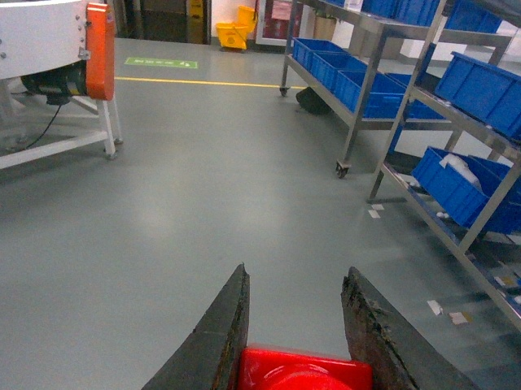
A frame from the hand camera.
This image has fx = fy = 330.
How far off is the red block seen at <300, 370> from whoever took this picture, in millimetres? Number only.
75
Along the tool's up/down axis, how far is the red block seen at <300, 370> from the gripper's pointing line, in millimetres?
down by 1
